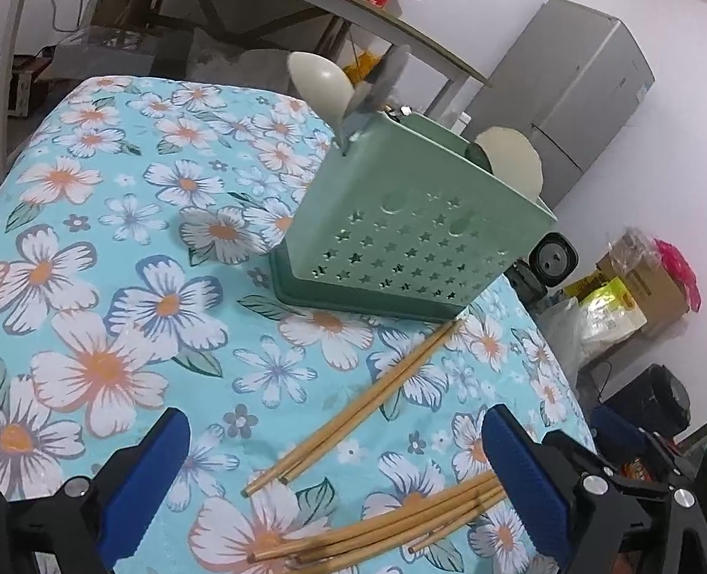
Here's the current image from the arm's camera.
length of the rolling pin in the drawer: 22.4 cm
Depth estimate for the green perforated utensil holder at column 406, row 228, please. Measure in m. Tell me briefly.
0.234 meters, roughly.
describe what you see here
a gripper is reaching over a table with a blue floral cloth, where some wooden chopsticks lie near a green holder full of utensils, with a cluttered room behind.
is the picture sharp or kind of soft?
it's a bit soft and grainy, but the main things are still easy to make out.
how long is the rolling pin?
22.4 cm
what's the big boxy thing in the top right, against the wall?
a grey fridge
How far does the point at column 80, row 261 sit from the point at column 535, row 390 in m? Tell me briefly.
Roughly 0.404 meters in a straight line.
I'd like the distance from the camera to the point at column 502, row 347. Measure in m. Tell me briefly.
Estimated at 0.358 meters.
